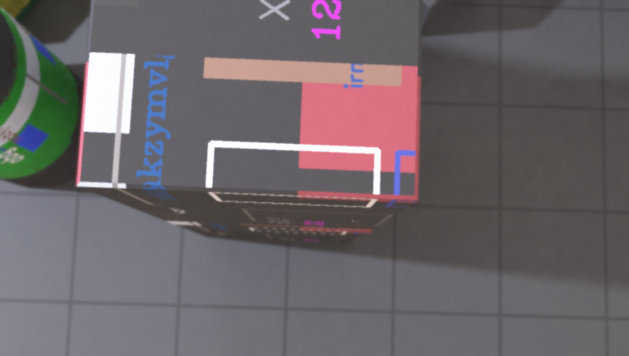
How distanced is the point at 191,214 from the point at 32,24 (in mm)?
204

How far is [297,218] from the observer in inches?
8.76

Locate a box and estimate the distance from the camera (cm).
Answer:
(254, 113), 15.9 cm

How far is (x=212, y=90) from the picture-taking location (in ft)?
0.524

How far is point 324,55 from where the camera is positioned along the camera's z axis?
0.161 m

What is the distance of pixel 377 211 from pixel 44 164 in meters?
0.190

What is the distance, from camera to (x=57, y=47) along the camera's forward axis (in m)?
0.378

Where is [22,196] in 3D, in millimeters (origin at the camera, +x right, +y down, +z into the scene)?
(-139, 9, 369)

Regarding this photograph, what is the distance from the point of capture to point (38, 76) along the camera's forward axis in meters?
0.282

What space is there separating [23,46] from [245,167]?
14.8 centimetres

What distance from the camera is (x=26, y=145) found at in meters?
0.295

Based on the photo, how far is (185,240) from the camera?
0.367 m

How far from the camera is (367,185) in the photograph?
158 millimetres

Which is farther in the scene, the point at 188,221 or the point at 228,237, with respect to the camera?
the point at 228,237

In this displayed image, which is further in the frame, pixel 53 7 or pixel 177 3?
pixel 53 7

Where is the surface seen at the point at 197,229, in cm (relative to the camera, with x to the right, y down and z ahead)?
(-4.6, 2.0, 30.3)

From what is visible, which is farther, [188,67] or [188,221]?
[188,221]

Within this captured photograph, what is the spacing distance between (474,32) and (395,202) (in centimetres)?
23.9
